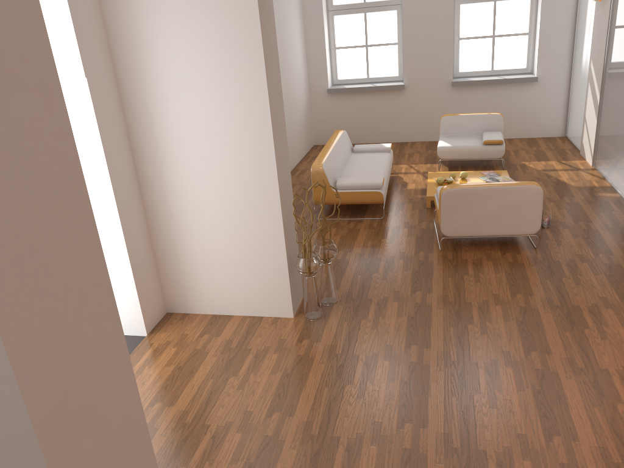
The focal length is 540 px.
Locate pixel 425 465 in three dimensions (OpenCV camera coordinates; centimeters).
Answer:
(60, 122, 286)

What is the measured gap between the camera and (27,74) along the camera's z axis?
60.7 inches

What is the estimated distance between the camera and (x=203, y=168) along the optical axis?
4016mm

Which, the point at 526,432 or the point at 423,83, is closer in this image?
the point at 526,432

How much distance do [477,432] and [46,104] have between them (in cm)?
270

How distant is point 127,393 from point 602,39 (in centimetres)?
725

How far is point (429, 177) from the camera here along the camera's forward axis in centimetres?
701

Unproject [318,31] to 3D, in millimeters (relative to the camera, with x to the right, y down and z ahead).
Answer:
(108, -3434, 9158)

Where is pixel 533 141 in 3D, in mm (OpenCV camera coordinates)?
(3637, -1526, 8874)

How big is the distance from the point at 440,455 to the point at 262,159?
7.37 feet

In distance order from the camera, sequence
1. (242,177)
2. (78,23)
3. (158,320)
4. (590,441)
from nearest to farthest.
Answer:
(590,441) < (78,23) < (242,177) < (158,320)

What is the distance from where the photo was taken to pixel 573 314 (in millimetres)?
4056

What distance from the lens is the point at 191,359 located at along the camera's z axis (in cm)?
395

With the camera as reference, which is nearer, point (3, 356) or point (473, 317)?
point (3, 356)

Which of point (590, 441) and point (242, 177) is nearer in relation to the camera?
point (590, 441)

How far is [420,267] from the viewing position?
4999 mm

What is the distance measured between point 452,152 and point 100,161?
5209 millimetres

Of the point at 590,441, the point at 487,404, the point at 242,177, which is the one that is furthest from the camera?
the point at 242,177

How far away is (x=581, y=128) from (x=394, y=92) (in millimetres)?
3002

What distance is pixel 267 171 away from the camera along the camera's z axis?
3.91m

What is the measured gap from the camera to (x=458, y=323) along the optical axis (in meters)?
4.08

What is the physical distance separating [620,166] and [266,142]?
458 cm

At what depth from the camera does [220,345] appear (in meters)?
4.08
